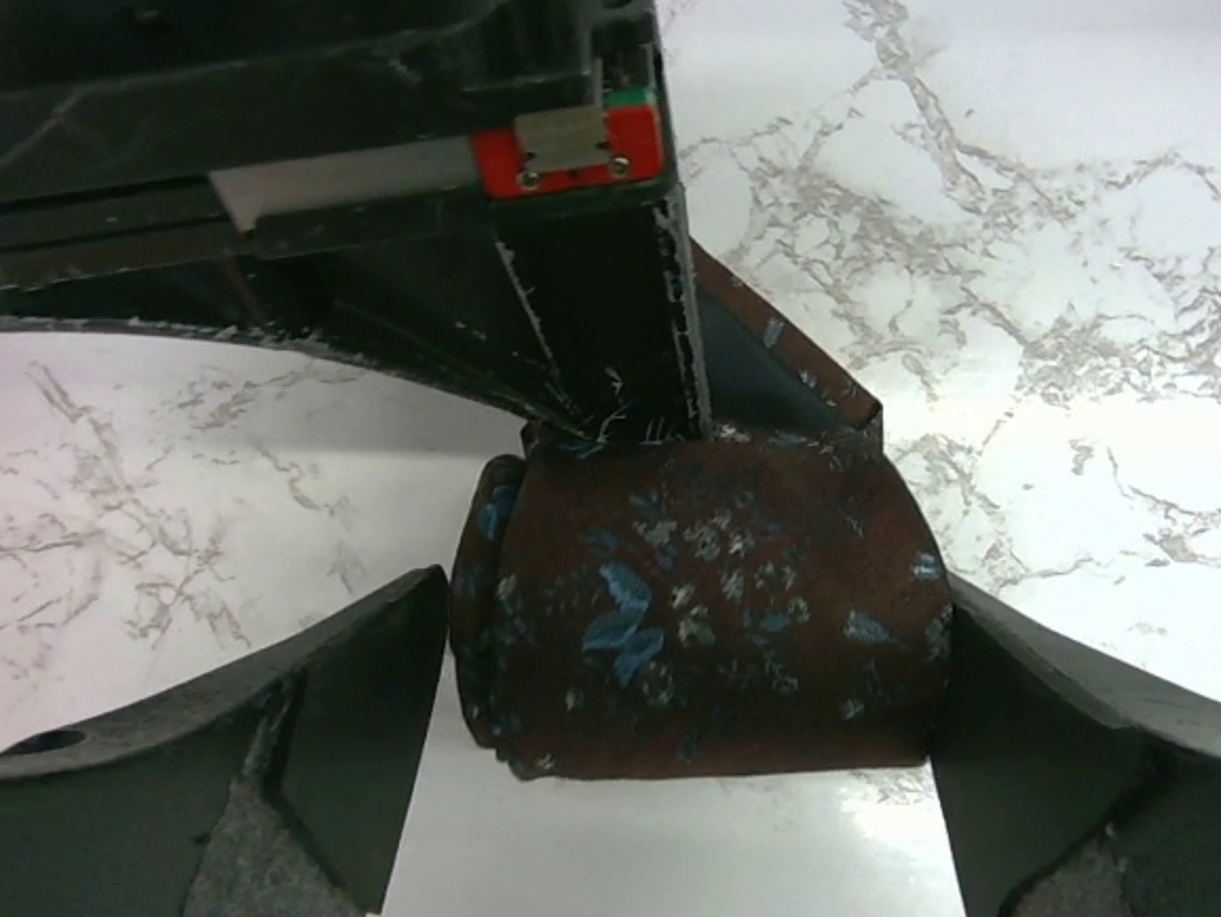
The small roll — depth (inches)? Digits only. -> 4.7
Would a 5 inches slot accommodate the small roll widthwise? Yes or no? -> yes
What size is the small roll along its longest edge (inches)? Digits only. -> 3.0
